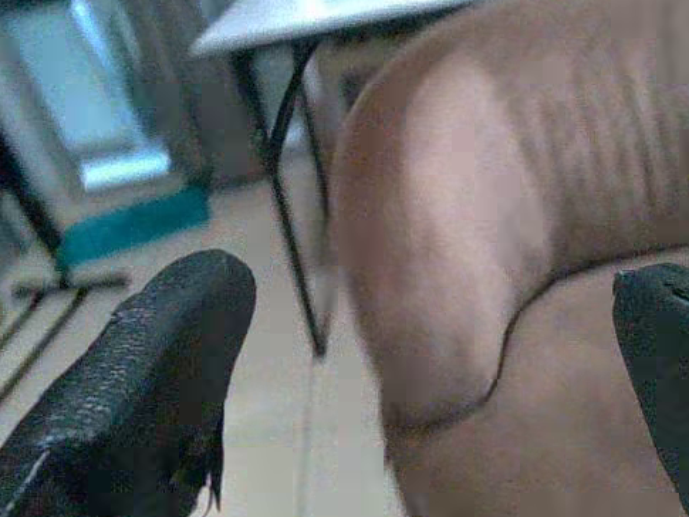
Question: Please tell me the depth of the surface at [659, 408] as seen from the camera.
Answer: 8.5 cm.

Question: Which object has the greater depth, the surface at [294, 24] or the surface at [658, 388]?
Answer: The surface at [294, 24].

Question: Can you estimate how far the surface at [608, 226] is from the surface at [658, 388]?
Answer: 75.7 cm.

Question: At what distance from the camera does the surface at [570, 331] appear?
Answer: 71.4 cm.

Question: How distant is the surface at [570, 331] from the surface at [659, 408]?
Answer: 67.6 cm.

Question: How far does the surface at [492, 58] lie from the point of view of this shot?
Answer: 71.6 cm.

Question: Which one is more distant from the lens: the surface at [58, 507] or the surface at [608, 226]?
Answer: The surface at [608, 226].

Question: Estimate the distance that separates the surface at [492, 58] and the surface at [294, 24].
Answer: 34.6 cm.

